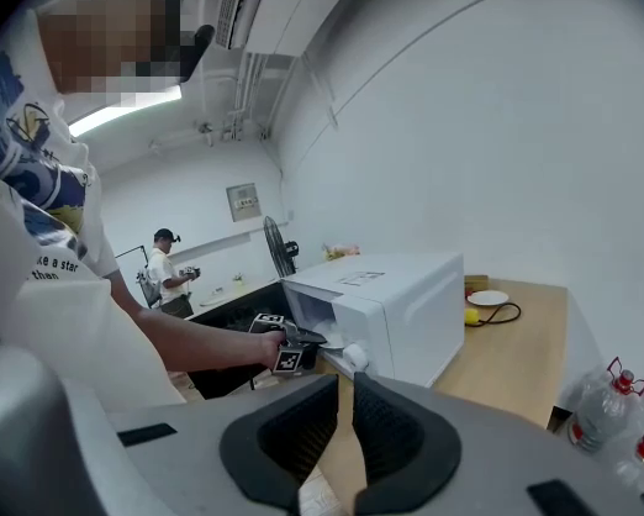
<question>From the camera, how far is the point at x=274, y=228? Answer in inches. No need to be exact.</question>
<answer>It's roughly 76 inches from the lens.</answer>
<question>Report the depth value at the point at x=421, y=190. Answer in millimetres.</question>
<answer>Somewhere near 984 millimetres.</answer>
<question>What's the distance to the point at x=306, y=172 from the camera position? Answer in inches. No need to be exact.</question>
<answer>The camera is 88 inches from the point at x=306, y=172.</answer>
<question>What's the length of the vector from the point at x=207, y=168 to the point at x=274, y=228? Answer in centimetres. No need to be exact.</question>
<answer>About 188 centimetres, straight-line.</answer>
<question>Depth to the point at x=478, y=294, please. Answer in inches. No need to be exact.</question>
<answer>The point at x=478, y=294 sits about 22 inches away.</answer>
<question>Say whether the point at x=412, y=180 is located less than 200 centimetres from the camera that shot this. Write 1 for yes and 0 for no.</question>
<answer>1</answer>
